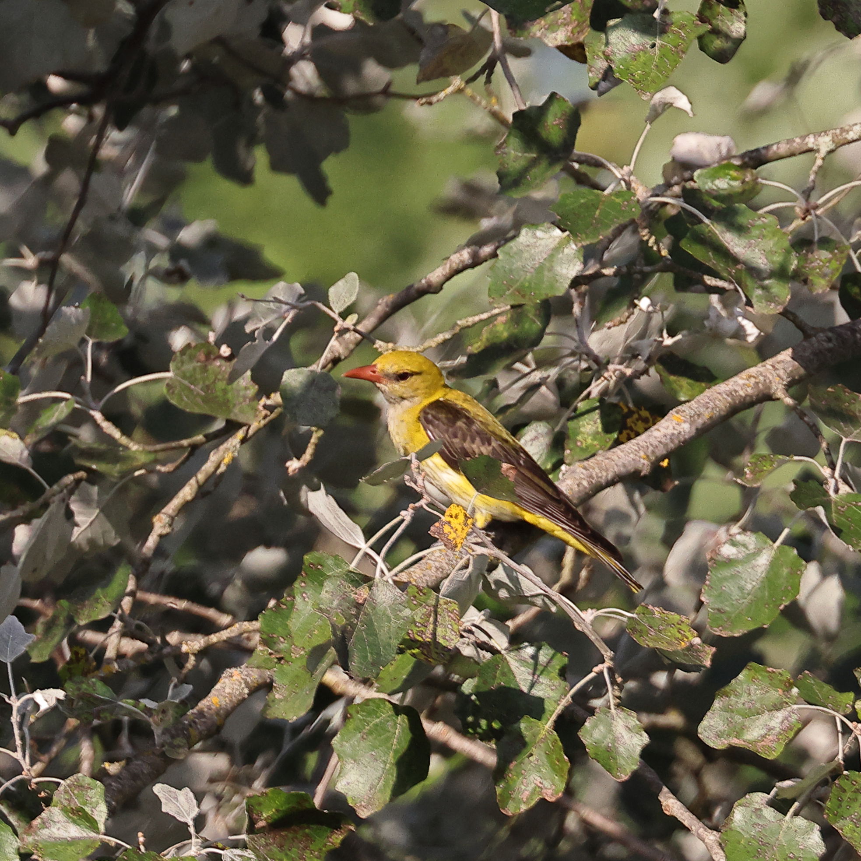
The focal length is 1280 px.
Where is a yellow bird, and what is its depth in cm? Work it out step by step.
Location: (472, 441)
Edge pixels: (364, 366), (641, 588)
Size in the image = sqrt((641 - 364)**2 + (588 - 366)**2) = 355 px
True size ~ 23.9 cm
Depth = focal length * true size / size in the image = 1280 * 23.9 / 355 = 86.2 cm
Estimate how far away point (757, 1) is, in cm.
92.9
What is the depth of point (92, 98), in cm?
72.5
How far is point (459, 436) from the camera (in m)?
0.856
